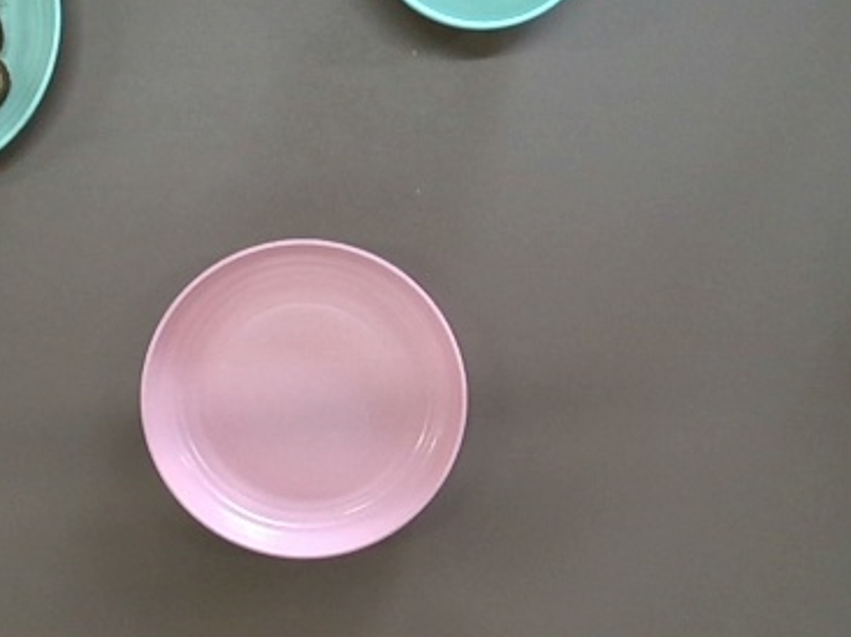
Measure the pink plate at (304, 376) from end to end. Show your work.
Real size ≈ 19.7 cm
Edge pixels: (142, 399), (464, 399)
Size in the image = 464 - 142 = 322 px
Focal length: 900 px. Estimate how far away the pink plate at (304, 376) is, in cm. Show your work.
Distance = focal length × real size / size in the image = 900 × 19.7 / 322 = 55.1 cm
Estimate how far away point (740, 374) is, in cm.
56.5
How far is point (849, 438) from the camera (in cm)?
57.1
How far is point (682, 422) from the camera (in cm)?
57.0
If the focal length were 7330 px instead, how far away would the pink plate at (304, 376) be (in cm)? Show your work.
Distance = focal length × real size / size in the image = 7330 × 19.7 / 322 = 448.5 cm
